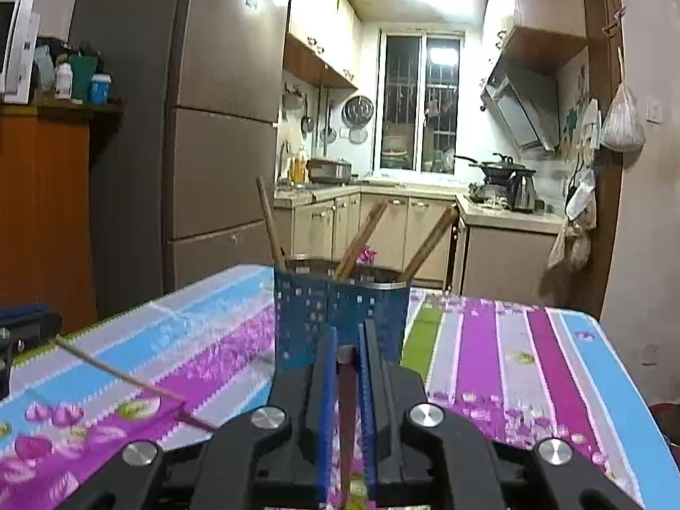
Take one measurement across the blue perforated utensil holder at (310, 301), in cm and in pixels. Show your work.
Actual size ~ 14.1 cm
Edge pixels: (275, 314), (406, 312)
Size in pixels = sqrt((406 - 275)**2 + (314 - 312)**2) = 131 px
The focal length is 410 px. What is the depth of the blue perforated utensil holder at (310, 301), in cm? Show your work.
Distance = focal length * actual size / size in pixels = 410 * 14.1 / 131 = 44.1 cm
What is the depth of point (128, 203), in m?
1.05
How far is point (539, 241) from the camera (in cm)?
167.0
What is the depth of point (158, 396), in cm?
39.7
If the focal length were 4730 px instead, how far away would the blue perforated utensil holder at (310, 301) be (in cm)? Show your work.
Distance = focal length * actual size / size in pixels = 4730 * 14.1 / 131 = 509.1 cm
